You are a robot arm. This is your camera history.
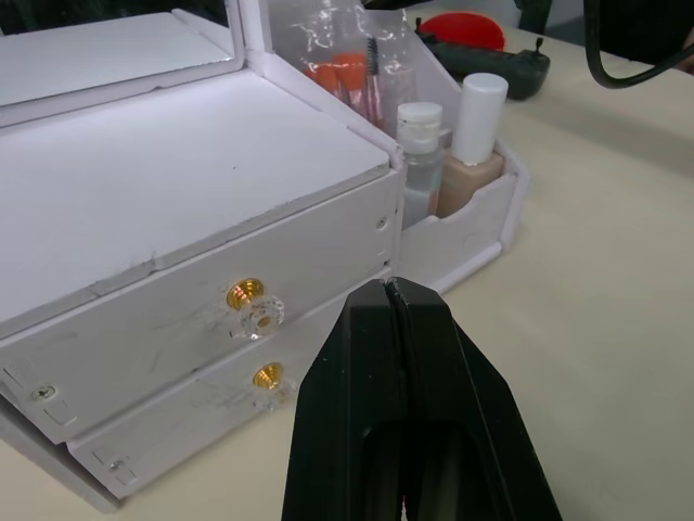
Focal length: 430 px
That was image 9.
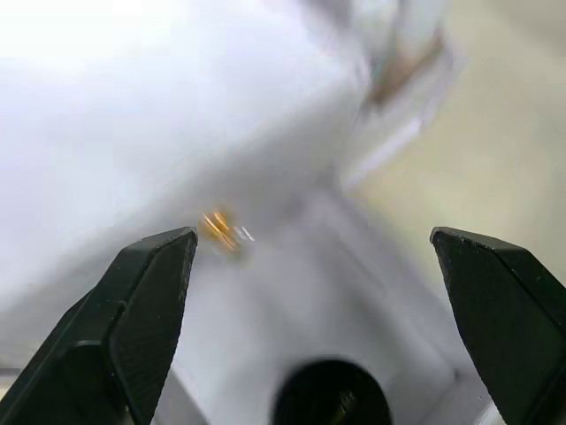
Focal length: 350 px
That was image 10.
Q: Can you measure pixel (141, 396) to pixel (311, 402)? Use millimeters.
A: 109
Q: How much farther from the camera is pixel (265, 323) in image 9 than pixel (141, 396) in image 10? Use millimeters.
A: 100
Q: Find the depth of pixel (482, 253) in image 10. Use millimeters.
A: 77
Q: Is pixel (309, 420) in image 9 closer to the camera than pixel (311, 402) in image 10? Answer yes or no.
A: Yes
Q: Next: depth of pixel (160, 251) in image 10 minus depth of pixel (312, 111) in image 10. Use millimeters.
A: -56
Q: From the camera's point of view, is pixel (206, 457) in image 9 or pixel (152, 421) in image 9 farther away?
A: pixel (206, 457) in image 9
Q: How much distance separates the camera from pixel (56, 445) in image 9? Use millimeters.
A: 146
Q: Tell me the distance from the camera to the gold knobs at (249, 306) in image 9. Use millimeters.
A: 157
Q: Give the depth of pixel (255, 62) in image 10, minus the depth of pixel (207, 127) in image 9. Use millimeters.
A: -53
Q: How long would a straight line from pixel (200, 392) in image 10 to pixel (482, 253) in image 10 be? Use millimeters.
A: 163
